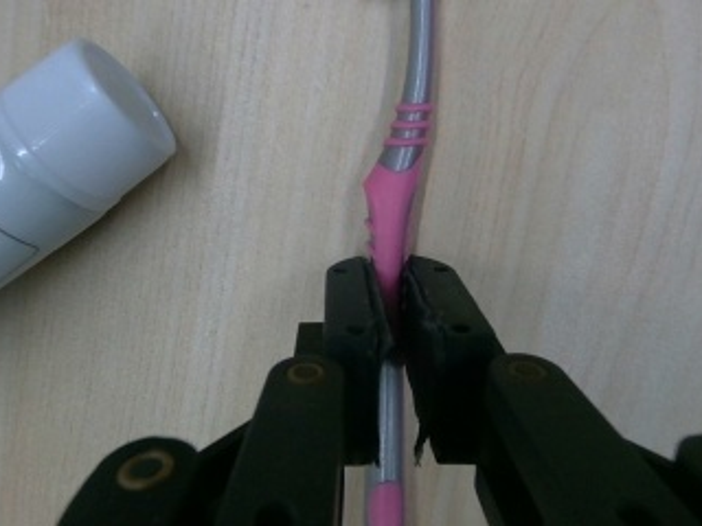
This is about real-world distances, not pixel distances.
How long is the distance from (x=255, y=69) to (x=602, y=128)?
7.8 cm

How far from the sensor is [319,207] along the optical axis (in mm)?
110

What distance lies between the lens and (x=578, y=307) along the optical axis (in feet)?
0.360

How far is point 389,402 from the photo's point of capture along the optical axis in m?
0.094

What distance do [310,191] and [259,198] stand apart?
0.012 m

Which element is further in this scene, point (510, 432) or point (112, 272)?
point (112, 272)

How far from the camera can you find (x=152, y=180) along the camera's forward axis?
11.1cm

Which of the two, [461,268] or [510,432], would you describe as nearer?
[510,432]

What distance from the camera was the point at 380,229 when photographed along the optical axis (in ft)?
0.315

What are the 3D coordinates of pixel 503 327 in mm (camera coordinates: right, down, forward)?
(36, 15, 111)

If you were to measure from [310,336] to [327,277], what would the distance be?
0.012m

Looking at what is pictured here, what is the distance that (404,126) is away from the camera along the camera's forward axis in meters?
0.100

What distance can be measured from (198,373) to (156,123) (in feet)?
0.194

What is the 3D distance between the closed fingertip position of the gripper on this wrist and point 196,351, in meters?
0.049

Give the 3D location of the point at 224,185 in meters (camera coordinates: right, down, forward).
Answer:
(-0.029, -0.018, 0.110)

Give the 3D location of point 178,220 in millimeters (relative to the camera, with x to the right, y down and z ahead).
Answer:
(-41, -10, 112)

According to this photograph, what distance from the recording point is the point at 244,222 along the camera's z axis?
0.111 meters

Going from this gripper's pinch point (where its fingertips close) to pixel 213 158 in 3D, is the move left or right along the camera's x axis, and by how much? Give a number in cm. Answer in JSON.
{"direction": "left", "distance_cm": 4.1}

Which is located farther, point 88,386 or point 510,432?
point 88,386

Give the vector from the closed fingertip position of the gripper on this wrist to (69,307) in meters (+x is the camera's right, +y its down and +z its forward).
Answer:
(-0.078, 0.004, 0.002)

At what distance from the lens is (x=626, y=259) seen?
108 mm

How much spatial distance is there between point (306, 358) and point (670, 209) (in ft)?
0.293

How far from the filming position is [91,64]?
8.4 centimetres

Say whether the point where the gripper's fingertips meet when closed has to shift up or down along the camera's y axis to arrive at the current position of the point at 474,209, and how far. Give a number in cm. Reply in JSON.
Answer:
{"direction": "up", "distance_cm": 2.0}

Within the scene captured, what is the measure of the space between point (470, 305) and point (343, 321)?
0.069 feet
